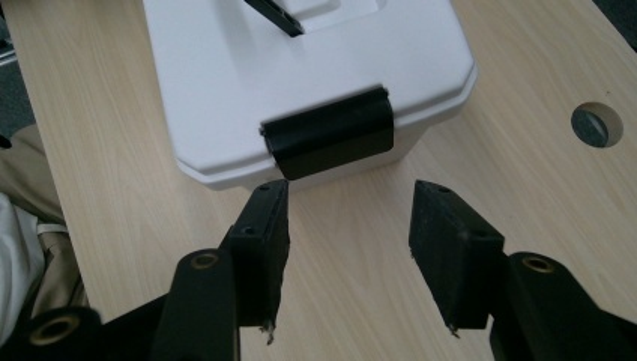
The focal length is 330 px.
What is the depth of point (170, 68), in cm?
18.8
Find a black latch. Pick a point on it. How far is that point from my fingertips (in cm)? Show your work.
Where the fingertips would meet: at (343, 199), depth ≈ 11.2 cm
Black latch: at (319, 139), depth ≈ 17.3 cm
Forward = object depth - fingertip depth = 17.3 - 11.2 = 6.1 cm
Right of the fingertips ≈ -0.8 cm
Down from the fingertips ≈ -2.8 cm
Total distance = √(forward² + right² + down²) = √(6.1² + (-0.8)² + (-2.8)²) = 6.8 cm
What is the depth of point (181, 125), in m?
0.18
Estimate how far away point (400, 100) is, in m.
0.18
